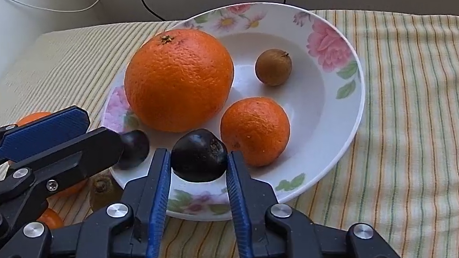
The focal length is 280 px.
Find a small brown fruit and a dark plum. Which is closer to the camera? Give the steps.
Small brown fruit: pixel (273, 66), depth: about 18.1 cm
Dark plum: pixel (134, 148), depth: about 15.3 cm
Depths: 15.3 < 18.1
Answer: dark plum
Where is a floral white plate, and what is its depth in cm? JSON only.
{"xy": [346, 92], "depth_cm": 14.1}
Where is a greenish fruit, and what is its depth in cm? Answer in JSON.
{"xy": [105, 189], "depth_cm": 15.4}
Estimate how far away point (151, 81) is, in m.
0.16
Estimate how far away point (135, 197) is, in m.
0.09
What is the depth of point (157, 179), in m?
0.10
